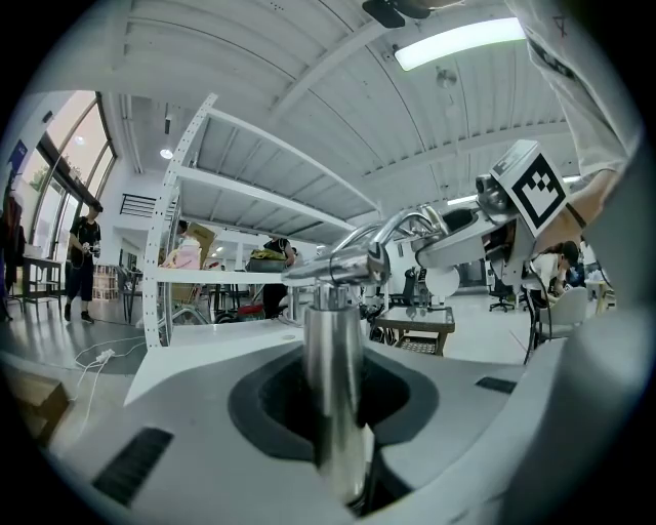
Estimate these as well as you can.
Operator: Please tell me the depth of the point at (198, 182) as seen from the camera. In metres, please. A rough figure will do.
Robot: about 0.49 metres
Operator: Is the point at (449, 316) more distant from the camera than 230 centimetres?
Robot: no
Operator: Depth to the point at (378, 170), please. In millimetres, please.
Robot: about 2446 millimetres
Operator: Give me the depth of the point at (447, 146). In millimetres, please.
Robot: about 1632 millimetres
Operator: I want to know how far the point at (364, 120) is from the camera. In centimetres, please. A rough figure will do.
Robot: about 148 centimetres
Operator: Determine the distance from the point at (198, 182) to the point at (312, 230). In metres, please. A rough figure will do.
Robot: about 0.91 metres
